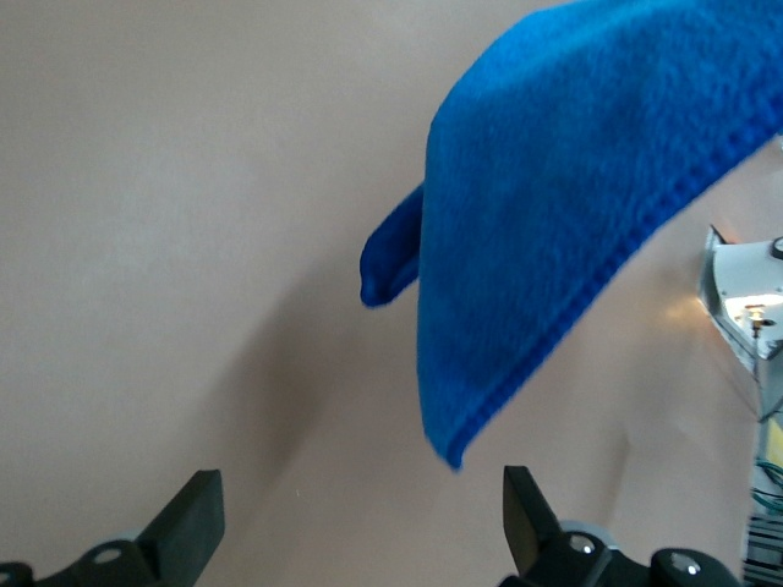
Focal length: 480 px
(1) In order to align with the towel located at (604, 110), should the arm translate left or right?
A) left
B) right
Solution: B
